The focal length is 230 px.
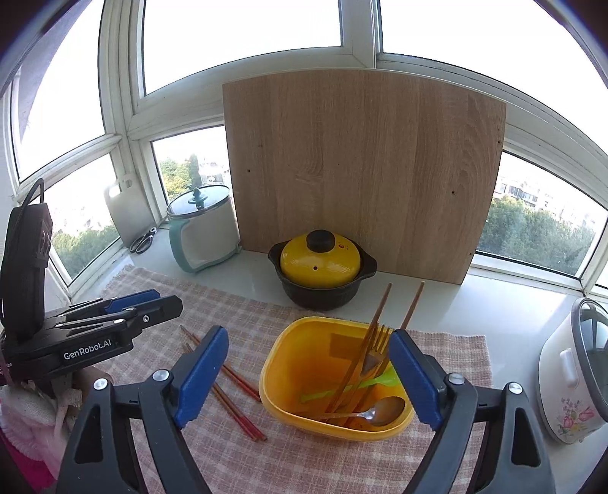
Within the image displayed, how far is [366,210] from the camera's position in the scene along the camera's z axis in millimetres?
440

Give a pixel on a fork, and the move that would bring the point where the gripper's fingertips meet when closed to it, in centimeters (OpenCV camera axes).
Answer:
(374,351), offset (7.3, 5.7, 10.2)

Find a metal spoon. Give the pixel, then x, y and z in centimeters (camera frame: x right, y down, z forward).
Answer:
[384,409], at (7.9, 14.5, 19.3)

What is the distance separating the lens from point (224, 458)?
0.223 m

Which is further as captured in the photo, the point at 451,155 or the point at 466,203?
the point at 466,203

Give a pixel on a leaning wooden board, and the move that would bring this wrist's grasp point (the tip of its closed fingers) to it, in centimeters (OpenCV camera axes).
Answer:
(361,171), offset (10.2, -20.7, 26.9)

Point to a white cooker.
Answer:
(573, 376)

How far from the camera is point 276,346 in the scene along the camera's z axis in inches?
8.82

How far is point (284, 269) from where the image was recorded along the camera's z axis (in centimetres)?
40.8

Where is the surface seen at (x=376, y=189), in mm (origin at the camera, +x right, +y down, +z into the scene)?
(133, -140, 408)

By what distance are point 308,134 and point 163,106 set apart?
1.417ft

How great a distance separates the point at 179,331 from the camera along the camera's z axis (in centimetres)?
39.3

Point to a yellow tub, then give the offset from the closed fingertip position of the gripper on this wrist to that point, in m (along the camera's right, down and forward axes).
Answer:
[304, 364], offset (-0.003, 0.093, 0.152)

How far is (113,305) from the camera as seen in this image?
0.153 m

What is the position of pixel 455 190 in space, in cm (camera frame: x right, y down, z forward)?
(27.9, -13.7, 35.5)

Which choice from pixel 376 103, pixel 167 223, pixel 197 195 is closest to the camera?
pixel 376 103

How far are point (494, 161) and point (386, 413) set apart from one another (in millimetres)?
441

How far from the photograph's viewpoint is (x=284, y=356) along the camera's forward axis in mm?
238

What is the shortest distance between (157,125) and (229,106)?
28.4 cm

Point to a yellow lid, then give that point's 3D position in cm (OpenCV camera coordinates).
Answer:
[321,266], at (2.6, 0.3, 38.4)

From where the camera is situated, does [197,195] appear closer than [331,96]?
No

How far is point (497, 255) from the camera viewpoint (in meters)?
0.483

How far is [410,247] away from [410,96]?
0.300 m
